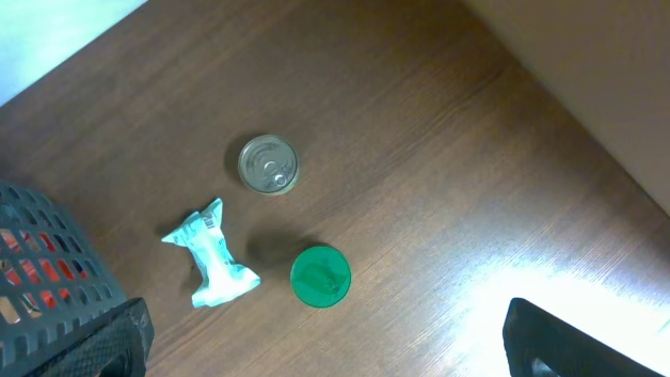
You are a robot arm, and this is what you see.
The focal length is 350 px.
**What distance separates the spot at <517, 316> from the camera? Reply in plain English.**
The distance from the camera to the spot at <517, 316> is 0.089 m.

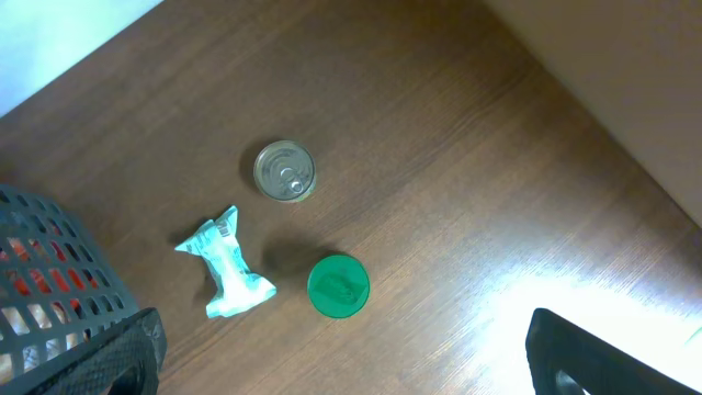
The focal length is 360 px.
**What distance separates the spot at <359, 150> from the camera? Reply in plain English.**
The distance from the camera to the spot at <359, 150> is 0.476 m.

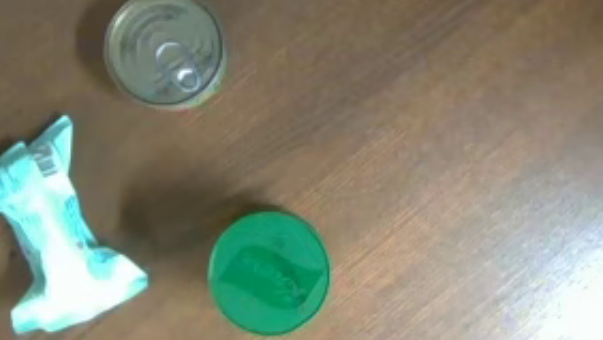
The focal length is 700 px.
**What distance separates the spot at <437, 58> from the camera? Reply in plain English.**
The distance from the camera to the spot at <437, 58> is 0.469 m.

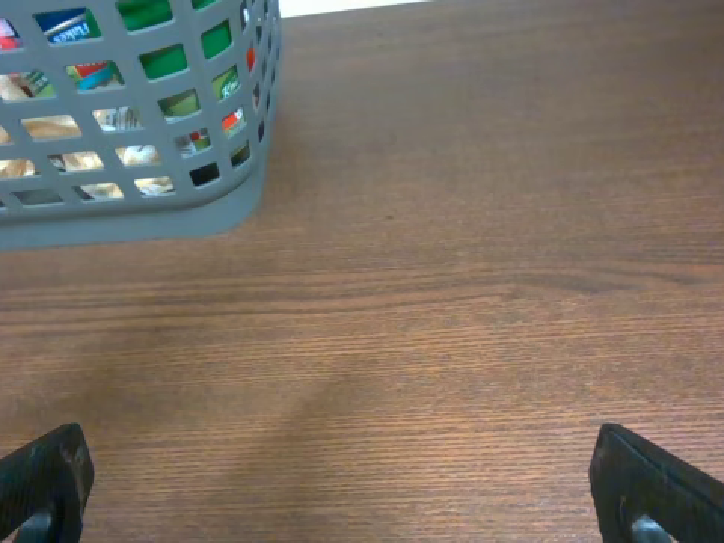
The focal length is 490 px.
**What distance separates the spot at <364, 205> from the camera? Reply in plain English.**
The distance from the camera to the spot at <364, 205> is 0.327 m.

